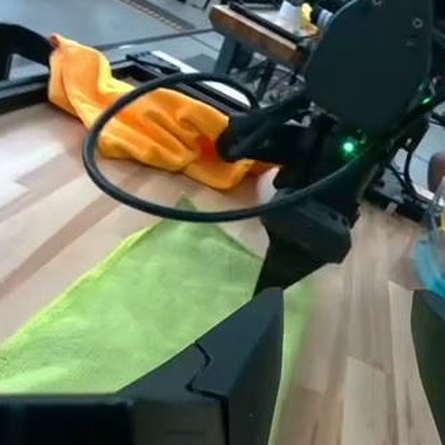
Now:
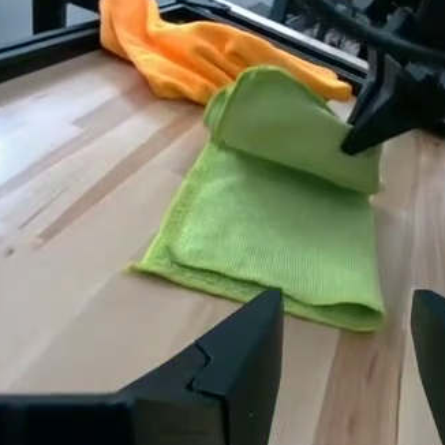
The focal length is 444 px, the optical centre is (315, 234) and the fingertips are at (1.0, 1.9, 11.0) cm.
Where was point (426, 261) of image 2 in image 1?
[361, 327]
